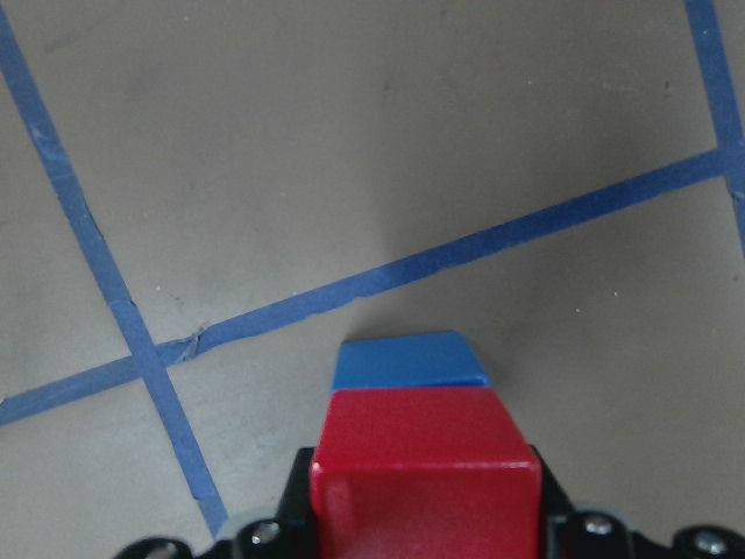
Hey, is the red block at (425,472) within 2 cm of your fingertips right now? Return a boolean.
false
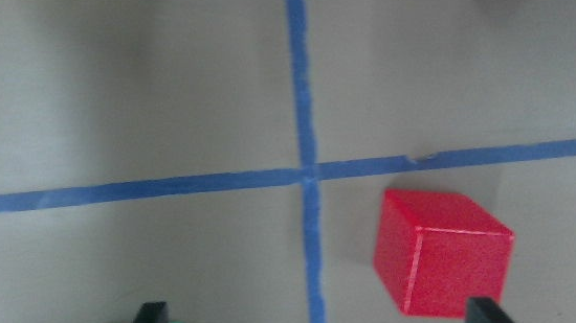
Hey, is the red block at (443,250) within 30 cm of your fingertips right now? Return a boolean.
true
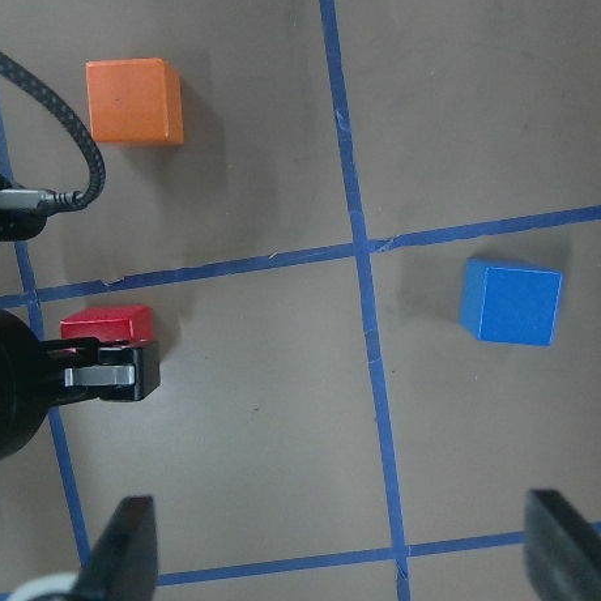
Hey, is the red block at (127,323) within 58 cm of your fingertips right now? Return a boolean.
true
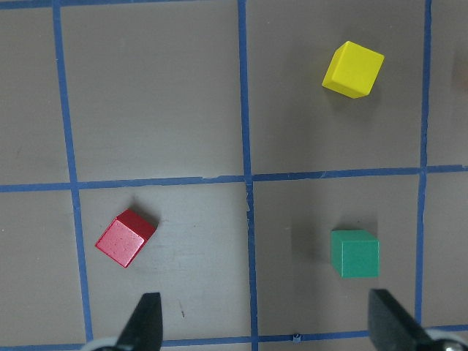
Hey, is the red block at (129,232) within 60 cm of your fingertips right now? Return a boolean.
true
